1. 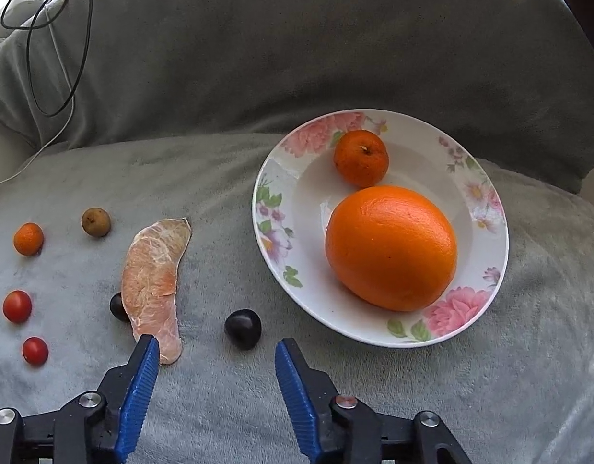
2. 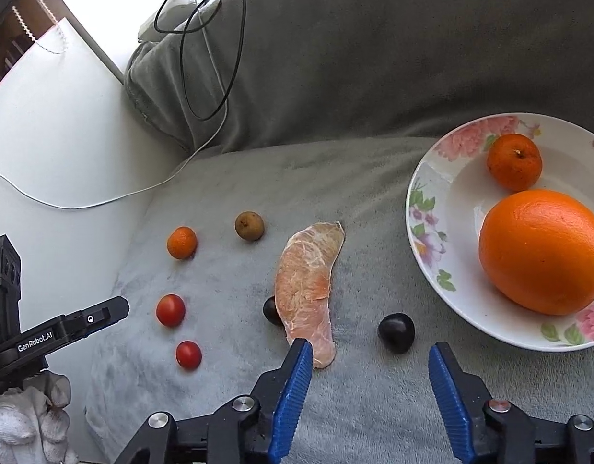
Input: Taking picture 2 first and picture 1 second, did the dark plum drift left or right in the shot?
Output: left
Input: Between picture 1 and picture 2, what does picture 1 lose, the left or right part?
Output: left
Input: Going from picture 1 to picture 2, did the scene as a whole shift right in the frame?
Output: yes
